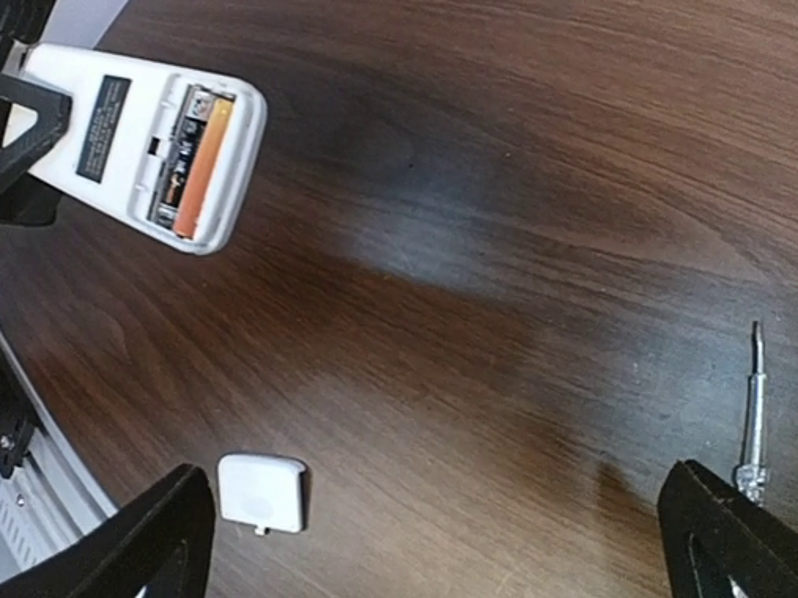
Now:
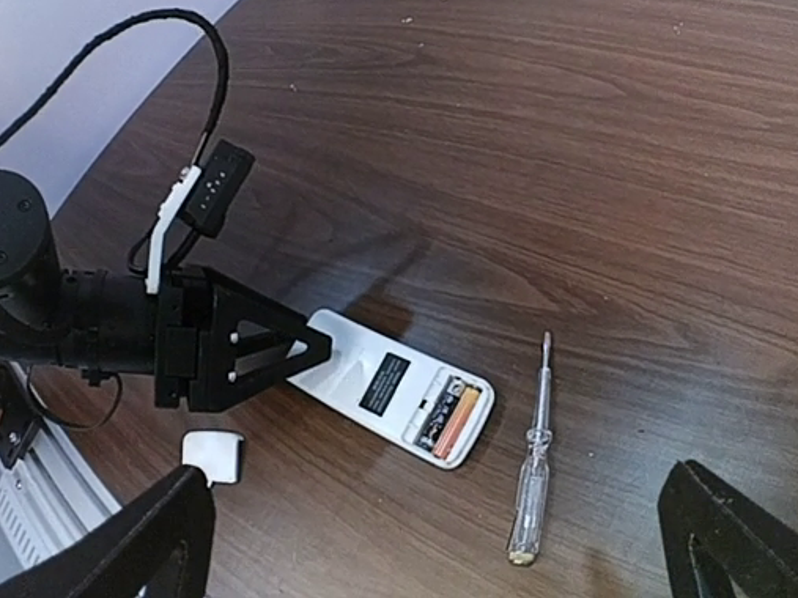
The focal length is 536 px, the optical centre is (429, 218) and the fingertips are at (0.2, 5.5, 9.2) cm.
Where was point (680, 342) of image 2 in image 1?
out of view
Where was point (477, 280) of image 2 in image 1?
[649, 233]
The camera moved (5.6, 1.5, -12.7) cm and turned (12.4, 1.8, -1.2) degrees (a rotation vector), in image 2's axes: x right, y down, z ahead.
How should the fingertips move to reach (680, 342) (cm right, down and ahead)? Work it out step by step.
Match in image 1: out of view, so can't triangulate
Estimated depth ≈ 27.4 cm
Right of the camera ≈ 14.2 cm
Down from the camera ≈ 7.0 cm
Offset = (right, down, depth) − fingertips = (14.2, 7.0, 27.4) − (0.2, 5.5, 9.2) = (14.0, 1.5, 18.2) cm
Between the fingers? no
